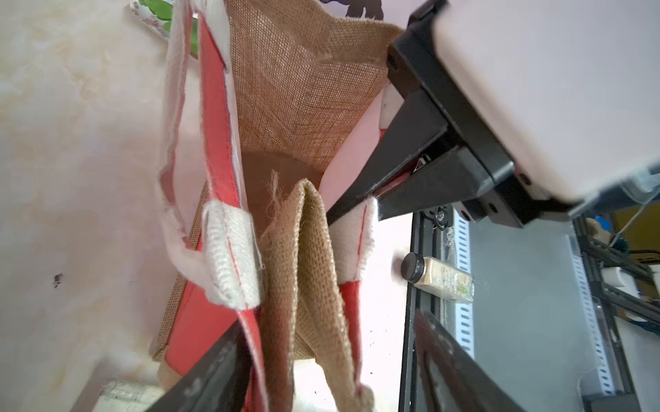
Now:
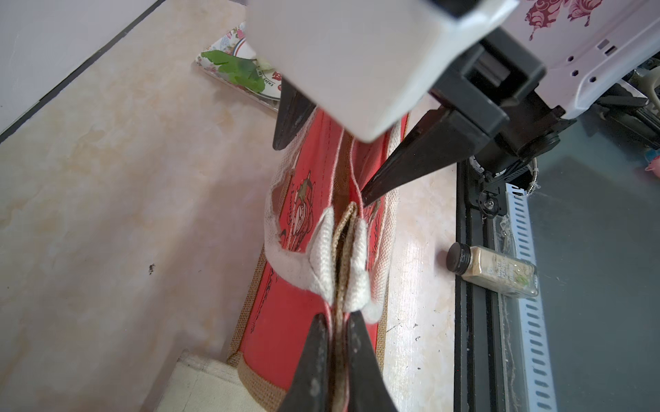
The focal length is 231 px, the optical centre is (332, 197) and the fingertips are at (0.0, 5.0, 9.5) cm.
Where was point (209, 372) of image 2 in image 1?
[143, 401]
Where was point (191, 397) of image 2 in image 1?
out of view
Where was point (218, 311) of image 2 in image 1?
[151, 331]
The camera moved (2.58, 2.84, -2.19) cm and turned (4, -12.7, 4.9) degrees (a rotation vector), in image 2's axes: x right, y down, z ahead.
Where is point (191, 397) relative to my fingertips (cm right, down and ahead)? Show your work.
In image 1: out of view, so can't triangulate
Depth by eye ≈ 23.2 cm
Right of the camera ≈ -14.2 cm
Down from the camera ≈ 18.9 cm
From the fingertips = (right, down, depth) - fingertips = (-14.2, 18.9, 23.2) - (0.0, 5.0, 9.5) = (-14.2, 13.9, 13.7) cm
Between the fingers? no
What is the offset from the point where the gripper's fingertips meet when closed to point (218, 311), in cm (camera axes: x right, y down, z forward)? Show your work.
In image 1: (151, 331)
Lens distortion: small
Without the rotation = (151, 331) rotated by (-4, 12.7, -4.9) degrees = (228, 346)
Shift in y = 346 - 311 = 35 px
Pixels from centre = 346 - 197 = 149 px
Depth = (focal length · move down - pixels from centre · move ahead) / shift = (231 · 2.84 - 149 · (-2.19)) / 35 = (656.04 - (-326.31)) / 35 = 982.35 / 35 = 28.1 cm
Right of the camera ≈ -13.9 cm
Down from the camera ≈ 13.1 cm
From the fingertips = (right, down, depth) - fingertips = (-13.9, 13.1, 28.1) - (0.0, 5.0, 9.5) = (-13.9, 8.1, 18.6) cm
Between the fingers? no
